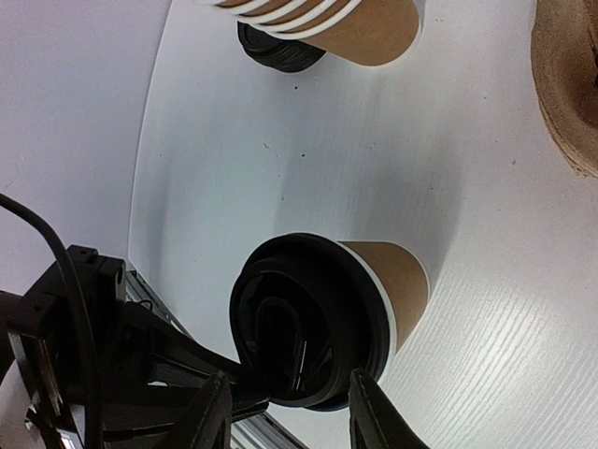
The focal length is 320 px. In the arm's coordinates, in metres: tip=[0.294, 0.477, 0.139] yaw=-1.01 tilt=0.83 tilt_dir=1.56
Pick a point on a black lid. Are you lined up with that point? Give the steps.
Black lid: at (290, 56)
Spot straight below the gripper: (350, 352)
Gap right in the image: about -0.102 m
Gap up in the image: about 0.182 m
Image right, in the arm's axes = (cos(yaw), sin(yaw)) = (cos(-1.01), sin(-1.01)) = (0.532, -0.847)
Image up, in the arm's axes = (-sin(yaw), cos(yaw)) = (0.847, 0.532)
Move = gap right * image right + gap up * image up = -0.102 * (0.532, -0.847) + 0.182 * (0.847, 0.532) = (0.100, 0.183) m
Target = tip + move = (0.294, 0.477) + (0.100, 0.183) = (0.394, 0.660) m
Distance to move = sqrt(0.100^2 + 0.183^2) = 0.209 m
Lined up (within 0.02 m)? 0.209 >= 0.02, so no
